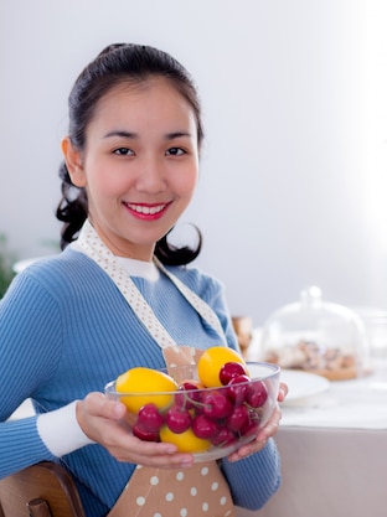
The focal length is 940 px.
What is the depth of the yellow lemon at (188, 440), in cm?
93.2
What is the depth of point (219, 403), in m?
0.935
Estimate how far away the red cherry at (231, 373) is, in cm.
102.0
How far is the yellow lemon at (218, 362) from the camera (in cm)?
106.0
